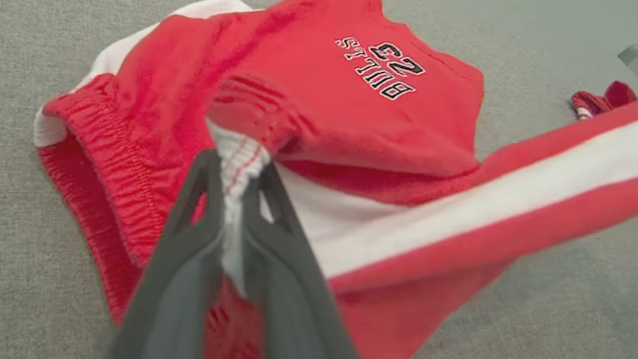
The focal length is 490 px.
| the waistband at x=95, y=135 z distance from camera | 17 centimetres |
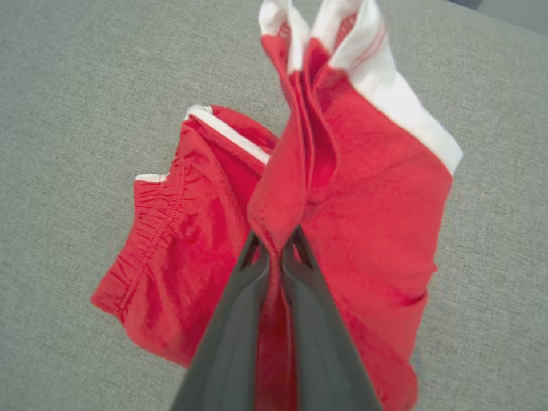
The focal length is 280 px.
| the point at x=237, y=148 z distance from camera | 15 centimetres |
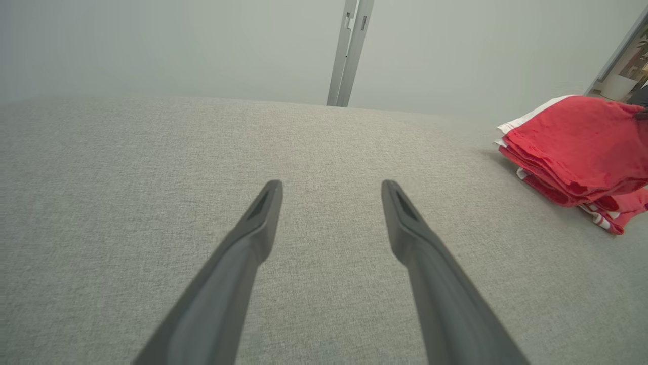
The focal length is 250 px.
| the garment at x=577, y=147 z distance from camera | 33 centimetres |
